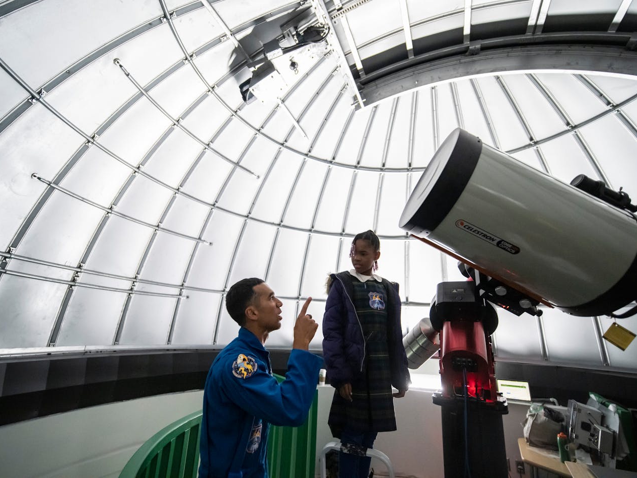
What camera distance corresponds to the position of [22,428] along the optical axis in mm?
3937

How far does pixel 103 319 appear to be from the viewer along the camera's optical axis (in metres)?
7.56

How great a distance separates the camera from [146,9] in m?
5.45

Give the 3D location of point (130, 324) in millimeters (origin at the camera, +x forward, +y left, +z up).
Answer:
(7992, 4526, -2053)

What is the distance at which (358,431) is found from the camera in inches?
119

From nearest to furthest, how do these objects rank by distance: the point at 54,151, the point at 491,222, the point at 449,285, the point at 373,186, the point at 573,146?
1. the point at 491,222
2. the point at 449,285
3. the point at 54,151
4. the point at 573,146
5. the point at 373,186

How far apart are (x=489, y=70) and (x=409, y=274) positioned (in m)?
5.51

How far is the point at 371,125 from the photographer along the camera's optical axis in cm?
875

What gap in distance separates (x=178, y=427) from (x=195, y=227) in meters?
7.20

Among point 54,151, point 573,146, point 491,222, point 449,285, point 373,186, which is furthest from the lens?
point 373,186

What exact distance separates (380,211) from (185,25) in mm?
6326

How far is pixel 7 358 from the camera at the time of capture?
565 centimetres

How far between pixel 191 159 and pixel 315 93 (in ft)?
11.2

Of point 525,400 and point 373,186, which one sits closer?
point 525,400

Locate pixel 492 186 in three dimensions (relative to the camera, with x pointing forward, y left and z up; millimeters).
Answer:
(2603, -1351, 409)

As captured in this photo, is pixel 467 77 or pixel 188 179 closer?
pixel 467 77

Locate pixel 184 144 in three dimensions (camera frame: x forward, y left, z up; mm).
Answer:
(7728, 3111, 2189)

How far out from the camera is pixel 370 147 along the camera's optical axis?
29.6 ft

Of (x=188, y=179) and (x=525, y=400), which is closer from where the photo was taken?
(x=525, y=400)

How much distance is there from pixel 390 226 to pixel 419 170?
1.75 meters

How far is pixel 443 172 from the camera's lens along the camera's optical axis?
2601mm

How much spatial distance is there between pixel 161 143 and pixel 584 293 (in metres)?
7.81

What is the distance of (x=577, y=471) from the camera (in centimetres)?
311
